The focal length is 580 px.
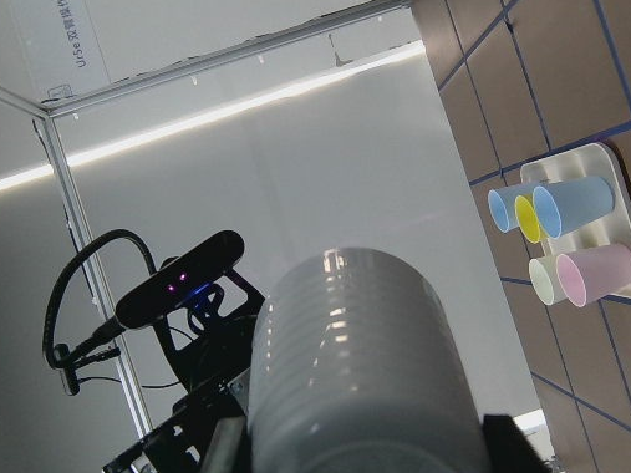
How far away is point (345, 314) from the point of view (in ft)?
0.51

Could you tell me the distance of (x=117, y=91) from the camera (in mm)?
1449

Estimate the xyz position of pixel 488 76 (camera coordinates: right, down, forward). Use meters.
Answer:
(0.320, -0.296, 1.066)

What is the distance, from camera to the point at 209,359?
332mm

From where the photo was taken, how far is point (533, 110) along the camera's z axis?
0.93 m

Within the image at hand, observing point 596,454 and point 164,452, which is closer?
point 164,452

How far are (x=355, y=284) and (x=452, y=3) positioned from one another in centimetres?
109.4

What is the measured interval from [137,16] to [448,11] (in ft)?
6.12

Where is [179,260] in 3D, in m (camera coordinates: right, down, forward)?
(-0.084, 0.015, 0.358)

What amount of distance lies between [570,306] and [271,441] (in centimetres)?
102.3

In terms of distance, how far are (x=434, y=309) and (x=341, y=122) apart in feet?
7.46

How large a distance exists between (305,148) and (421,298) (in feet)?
7.44

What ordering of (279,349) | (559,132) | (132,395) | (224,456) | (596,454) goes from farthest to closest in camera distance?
(132,395) > (596,454) > (559,132) > (279,349) > (224,456)

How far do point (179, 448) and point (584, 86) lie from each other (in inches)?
28.30

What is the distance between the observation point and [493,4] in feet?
3.10

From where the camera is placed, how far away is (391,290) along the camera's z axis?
16.6cm

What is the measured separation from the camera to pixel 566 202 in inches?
30.14

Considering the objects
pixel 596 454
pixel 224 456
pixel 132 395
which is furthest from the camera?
pixel 132 395

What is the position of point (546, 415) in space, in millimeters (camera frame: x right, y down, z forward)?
(548, 423, 1364)

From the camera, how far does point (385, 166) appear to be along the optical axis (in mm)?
2394

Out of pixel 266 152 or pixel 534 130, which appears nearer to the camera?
pixel 534 130

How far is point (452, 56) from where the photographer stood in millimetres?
1218

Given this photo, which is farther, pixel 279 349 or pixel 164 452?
pixel 164 452
